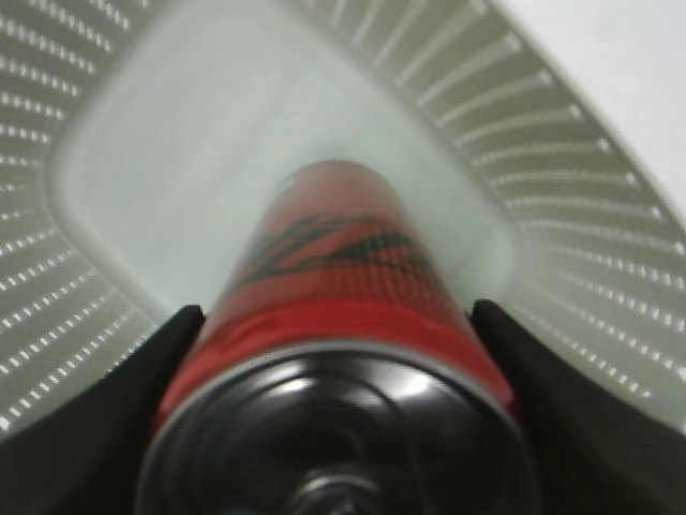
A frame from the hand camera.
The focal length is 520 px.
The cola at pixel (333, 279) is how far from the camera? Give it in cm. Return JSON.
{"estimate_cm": 8.8}
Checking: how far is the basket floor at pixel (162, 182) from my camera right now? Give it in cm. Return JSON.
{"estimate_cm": 20.6}
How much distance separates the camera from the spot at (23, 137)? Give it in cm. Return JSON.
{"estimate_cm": 18.9}
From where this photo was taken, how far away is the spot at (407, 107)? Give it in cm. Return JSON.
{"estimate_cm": 20.2}
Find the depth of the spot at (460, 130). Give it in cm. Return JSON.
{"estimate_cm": 19.8}
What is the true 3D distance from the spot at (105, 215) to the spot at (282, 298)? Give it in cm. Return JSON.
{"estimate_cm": 15.1}
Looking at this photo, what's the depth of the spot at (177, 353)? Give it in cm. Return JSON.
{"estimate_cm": 9.5}
